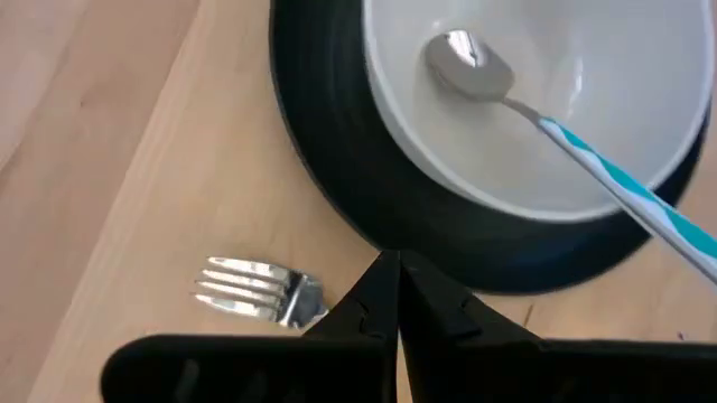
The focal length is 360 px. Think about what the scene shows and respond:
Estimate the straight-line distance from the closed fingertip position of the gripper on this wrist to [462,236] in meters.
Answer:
0.101

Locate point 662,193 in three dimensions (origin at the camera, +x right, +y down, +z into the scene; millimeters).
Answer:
(173, -7, 206)

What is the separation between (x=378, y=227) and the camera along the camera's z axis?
18.4 centimetres

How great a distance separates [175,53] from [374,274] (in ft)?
0.595

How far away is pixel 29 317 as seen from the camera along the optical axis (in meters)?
0.173

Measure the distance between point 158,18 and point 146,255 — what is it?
0.419ft

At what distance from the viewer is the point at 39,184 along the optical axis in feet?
0.585

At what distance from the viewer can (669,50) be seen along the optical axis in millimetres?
177

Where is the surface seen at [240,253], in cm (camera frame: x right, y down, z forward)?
(-6.5, 2.6, 19.4)

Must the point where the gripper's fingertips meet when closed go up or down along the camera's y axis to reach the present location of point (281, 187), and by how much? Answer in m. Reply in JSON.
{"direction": "up", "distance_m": 0.029}

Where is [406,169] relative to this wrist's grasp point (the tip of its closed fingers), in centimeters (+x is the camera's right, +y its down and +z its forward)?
(1.4, -3.9, 9.0)

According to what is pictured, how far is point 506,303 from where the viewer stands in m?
0.222

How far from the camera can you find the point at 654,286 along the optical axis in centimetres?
24.3

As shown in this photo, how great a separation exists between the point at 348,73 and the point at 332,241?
0.092m

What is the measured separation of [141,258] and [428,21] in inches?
7.75

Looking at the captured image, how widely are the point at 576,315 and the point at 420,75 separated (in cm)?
17.9

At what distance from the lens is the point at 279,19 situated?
0.604ft

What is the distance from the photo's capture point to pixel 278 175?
200 millimetres

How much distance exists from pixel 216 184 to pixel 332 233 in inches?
2.66

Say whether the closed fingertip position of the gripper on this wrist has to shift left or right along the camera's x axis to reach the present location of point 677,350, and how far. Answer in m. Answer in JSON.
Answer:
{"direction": "right", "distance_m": 0.020}

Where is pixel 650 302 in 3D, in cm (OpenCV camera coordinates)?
(19.4, 6.6, 24.1)

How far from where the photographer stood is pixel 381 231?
7.25 inches
